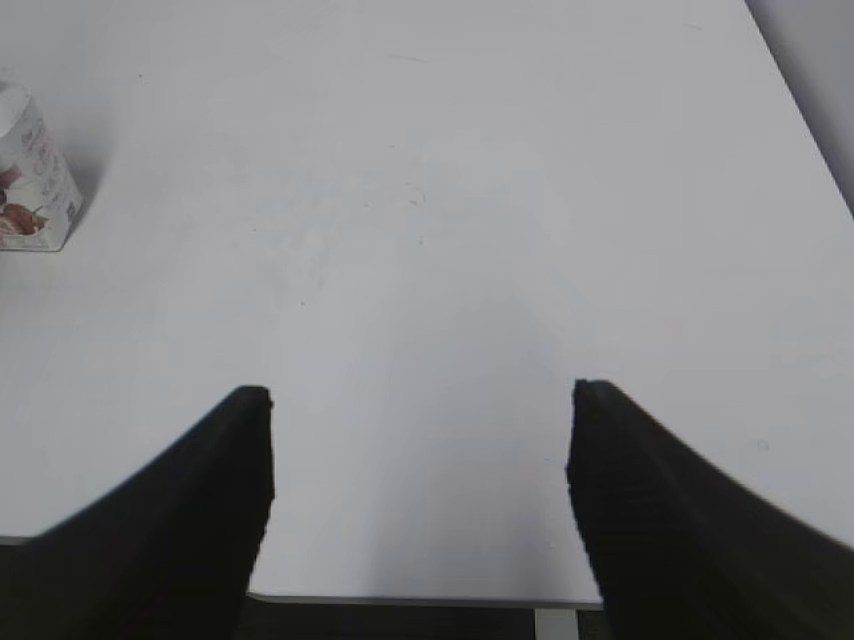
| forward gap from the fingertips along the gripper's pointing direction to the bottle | 303 mm |
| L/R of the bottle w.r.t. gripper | left |
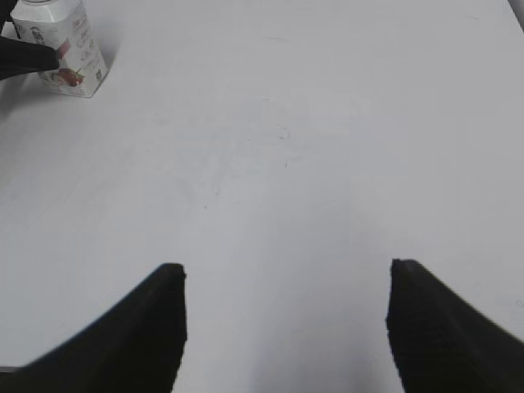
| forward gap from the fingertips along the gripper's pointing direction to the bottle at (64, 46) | 367 mm |
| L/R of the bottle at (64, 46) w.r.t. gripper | left |
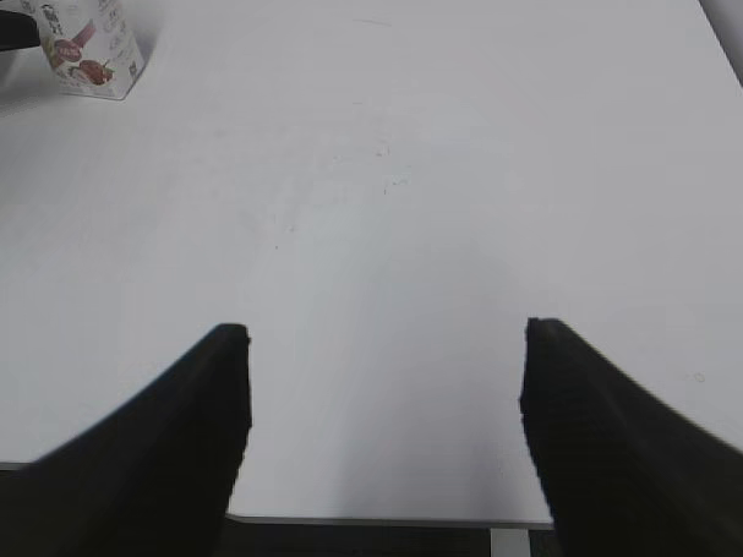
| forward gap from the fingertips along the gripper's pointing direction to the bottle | 374 mm |
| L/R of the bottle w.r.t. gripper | left |
